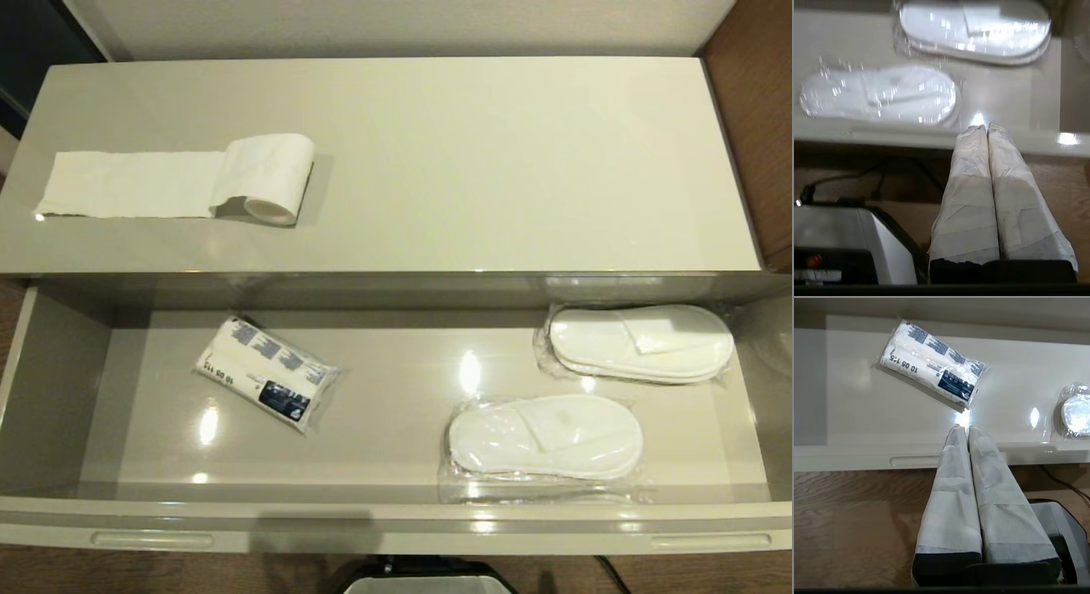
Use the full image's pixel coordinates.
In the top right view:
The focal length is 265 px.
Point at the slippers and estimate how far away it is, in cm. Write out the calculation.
Pixel: (880, 96)
Edges: (801, 87), (959, 97)
Span in the image = sqrt((959 - 801)**2 + (97 - 87)**2) = 158 px
Real span ~ 27.4 cm
Distance from the camera = focal length * real span / span in the image = 265 * 27.4 / 158 = 46.0 cm
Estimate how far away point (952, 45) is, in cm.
45.5
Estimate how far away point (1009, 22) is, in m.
0.440
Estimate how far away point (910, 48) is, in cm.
47.8
